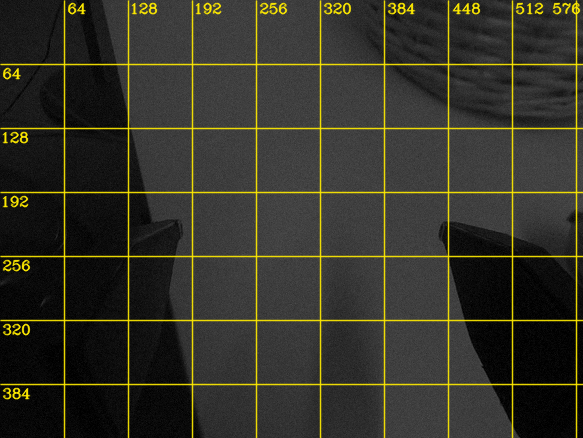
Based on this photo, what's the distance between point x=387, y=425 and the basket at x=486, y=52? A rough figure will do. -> They're about 8 inches apart.
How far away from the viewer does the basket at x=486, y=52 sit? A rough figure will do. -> The depth is 8 inches.
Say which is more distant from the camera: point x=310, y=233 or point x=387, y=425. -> Farther: point x=310, y=233
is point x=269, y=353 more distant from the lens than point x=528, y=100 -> no
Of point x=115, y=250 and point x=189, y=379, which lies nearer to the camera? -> Point x=115, y=250, by the look of it.
